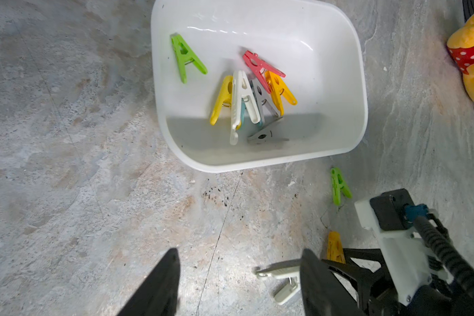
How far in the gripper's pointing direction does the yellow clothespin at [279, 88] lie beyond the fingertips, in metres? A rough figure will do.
Roughly 0.22 m

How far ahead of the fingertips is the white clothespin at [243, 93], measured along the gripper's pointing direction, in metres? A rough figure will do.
Roughly 0.19 m

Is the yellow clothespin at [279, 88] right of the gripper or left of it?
Right

